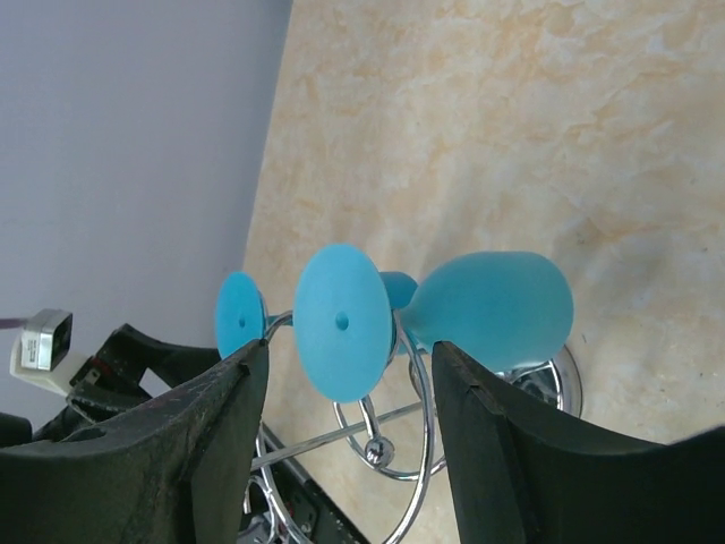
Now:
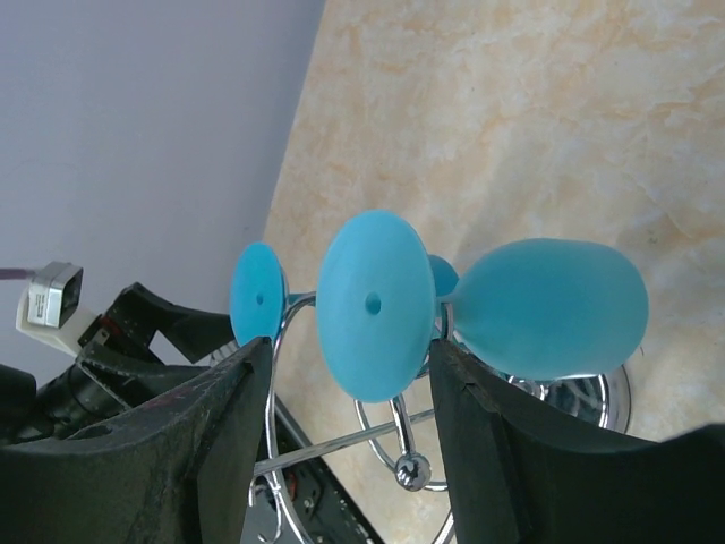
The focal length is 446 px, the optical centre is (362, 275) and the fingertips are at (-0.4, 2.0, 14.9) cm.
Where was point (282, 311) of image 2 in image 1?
[263, 330]
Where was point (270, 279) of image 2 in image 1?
[250, 304]
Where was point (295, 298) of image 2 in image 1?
[274, 318]
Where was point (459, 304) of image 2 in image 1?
[414, 314]
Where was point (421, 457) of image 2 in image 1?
[386, 439]
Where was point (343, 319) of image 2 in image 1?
[317, 335]
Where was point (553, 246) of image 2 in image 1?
[489, 258]
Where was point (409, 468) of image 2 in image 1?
[376, 449]
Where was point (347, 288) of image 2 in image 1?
[318, 310]
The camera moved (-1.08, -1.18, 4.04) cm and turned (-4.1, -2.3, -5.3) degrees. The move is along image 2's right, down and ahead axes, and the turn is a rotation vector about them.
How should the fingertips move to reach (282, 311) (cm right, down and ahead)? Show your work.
Match in image 1: (263, 330)
Lens distortion: small
Without the rotation = (263, 330) rotated by (4.1, 2.3, 5.3) degrees = (279, 289)
Shift in y = 289 - 311 = -22 px
Pixels from centre = 289 - 275 = 14 px
Depth = (focal length * move down - pixels from centre * move ahead) / shift = (446 * (-1.18) - 14 * 4.04) / (-22) = (-526.28 - 56.56) / (-22) = -582.84 / (-22) = 26.5 cm
Right of the camera = (x - centre x) * depth / focal length = (282 - 362) * 26.5 / 446 = -4.8 cm
Down from the camera = (y - centre y) * depth / focal length = (311 - 275) * 26.5 / 446 = 2.1 cm
From the fingertips = (right, down, depth) - fingertips = (-4.8, 2.1, 26.5) - (-0.4, 2.0, 14.9) = (-4.4, 0.1, 11.6) cm
Would the fingertips close on that exact spot? no
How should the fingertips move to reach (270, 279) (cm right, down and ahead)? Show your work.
Match in image 1: (250, 304)
Lens distortion: small
Without the rotation = (250, 304) rotated by (4.1, 2.3, 5.3) degrees = (268, 262)
Shift in y = 262 - 279 = -17 px
Pixels from centre = 262 - 275 = -13 px
Depth = (focal length * move down - pixels from centre * move ahead) / shift = (446 * (-1.18) - (-13) * 4.04) / (-17) = (-526.28 - (-52.52)) / (-17) = -473.76 / (-17) = 27.9 cm
Right of the camera = (x - centre x) * depth / focal length = (270 - 362) * 27.9 / 446 = -5.8 cm
Down from the camera = (y - centre y) * depth / focal length = (279 - 275) * 27.9 / 446 = 0.3 cm
From the fingertips = (right, down, depth) - fingertips = (-5.8, 0.3, 27.9) - (-0.4, 2.0, 14.9) = (-5.4, -1.7, 13.0) cm
Would the fingertips close on that exact spot? no
